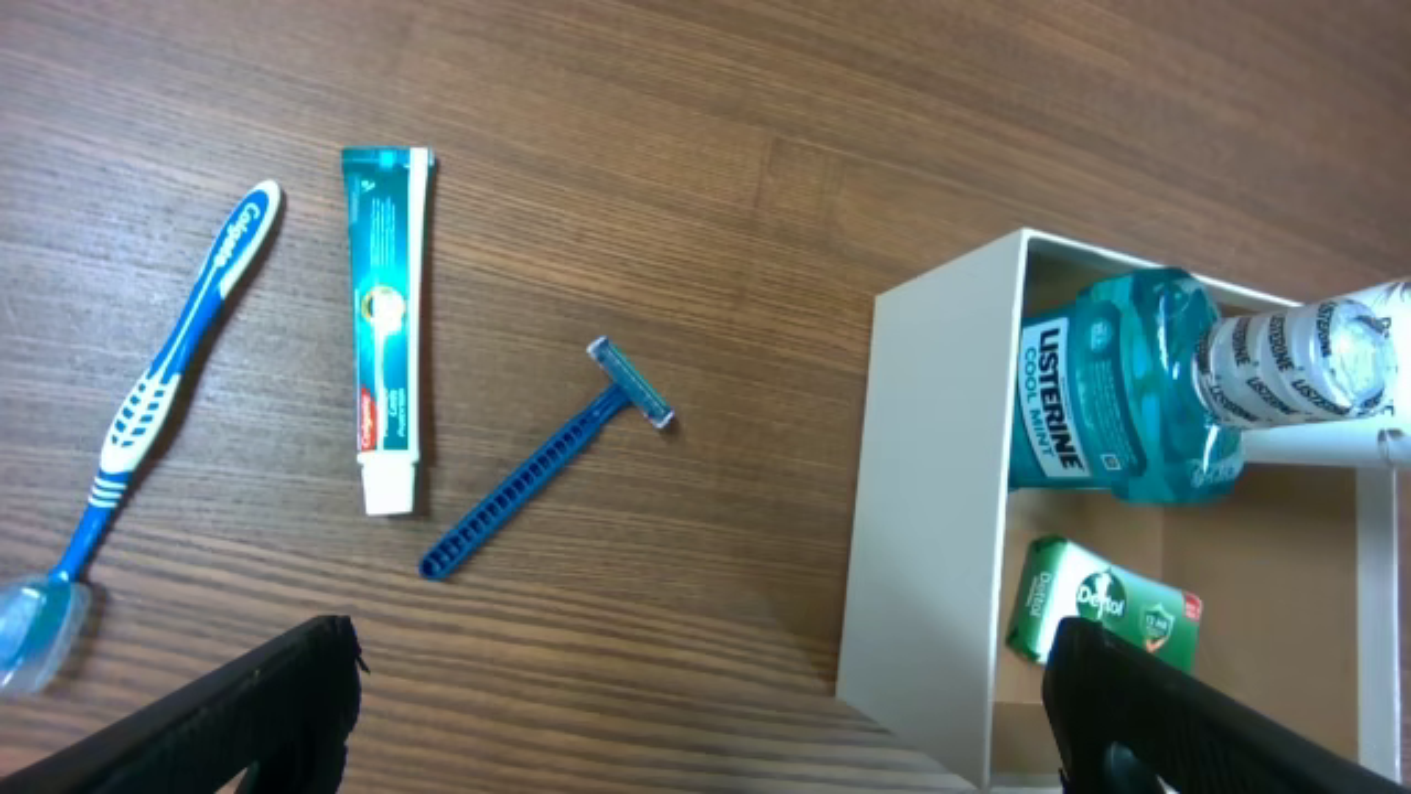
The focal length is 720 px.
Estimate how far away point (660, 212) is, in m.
0.316
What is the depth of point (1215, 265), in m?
0.409
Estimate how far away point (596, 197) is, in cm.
30.9
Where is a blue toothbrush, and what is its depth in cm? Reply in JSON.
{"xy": [40, 598], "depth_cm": 22.5}
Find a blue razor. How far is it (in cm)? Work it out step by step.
Location: (629, 393)
Edge pixels: (422, 574), (638, 376)
Span in the image = sqrt((638 - 422)^2 + (574 - 376)^2) = 293 px
True span: about 11.1 cm
Distance = focal length * true span / span in the image = 720 * 11.1 / 293 = 27.3 cm
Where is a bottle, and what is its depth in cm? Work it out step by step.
Location: (1154, 376)
Edge pixels: (1194, 502), (1211, 300)
Span in the image = sqrt((1211 - 1194)^2 + (502 - 300)^2) = 203 px
True span: about 6.3 cm
Distance = focal length * true span / span in the image = 720 * 6.3 / 203 = 22.3 cm
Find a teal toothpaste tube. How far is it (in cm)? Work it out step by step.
Location: (384, 168)
Edge pixels: (388, 148), (388, 512)
Span in the image = 512 - 148 = 364 px
True span: about 14.1 cm
Distance = focal length * true span / span in the image = 720 * 14.1 / 364 = 27.9 cm
